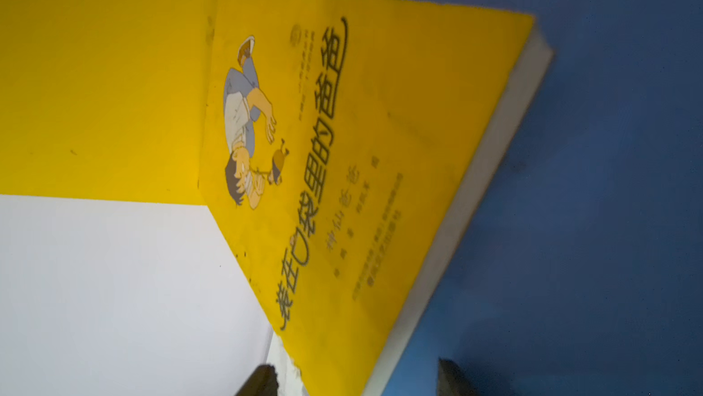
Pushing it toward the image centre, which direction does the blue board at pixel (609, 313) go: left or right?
left

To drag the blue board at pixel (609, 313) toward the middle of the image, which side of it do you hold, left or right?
left

